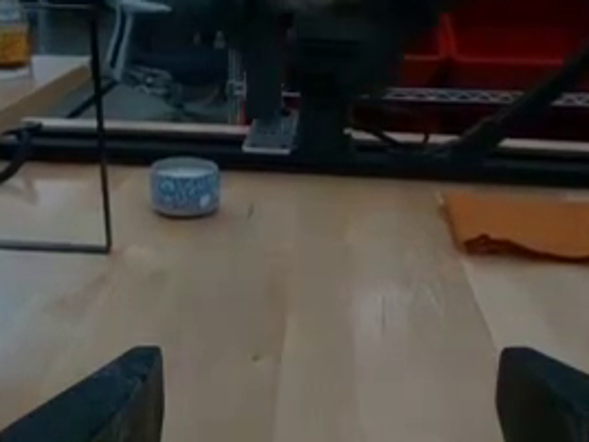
How far is the surface at x=559, y=410 away from the surface at x=541, y=412?
Answer:
Roughly 5 mm.
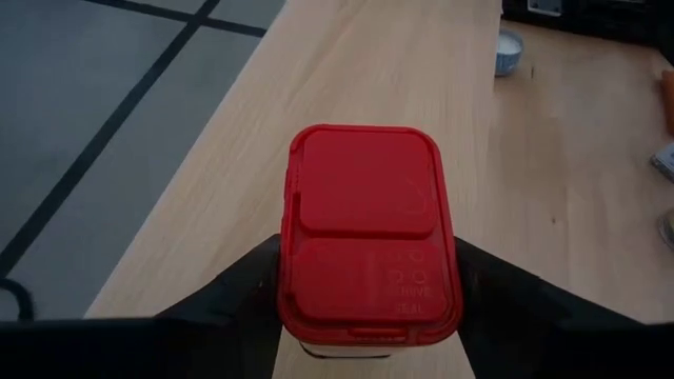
How far is the surface at x=543, y=38 away from the surface at x=392, y=146?
Answer:
Roughly 578 mm.
